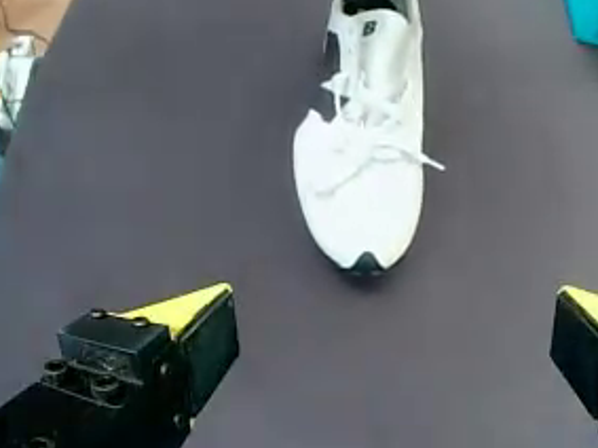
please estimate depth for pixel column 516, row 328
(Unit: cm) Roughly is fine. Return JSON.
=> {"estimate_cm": 35}
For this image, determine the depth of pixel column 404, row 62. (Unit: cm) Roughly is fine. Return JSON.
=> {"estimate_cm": 33}
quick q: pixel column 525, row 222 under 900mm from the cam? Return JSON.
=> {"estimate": true}
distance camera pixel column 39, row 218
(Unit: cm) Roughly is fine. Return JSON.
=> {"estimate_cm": 40}
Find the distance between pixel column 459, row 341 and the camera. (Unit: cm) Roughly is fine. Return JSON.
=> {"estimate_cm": 35}
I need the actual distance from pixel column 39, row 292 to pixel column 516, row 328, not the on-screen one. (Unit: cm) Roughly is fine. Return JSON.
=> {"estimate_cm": 44}
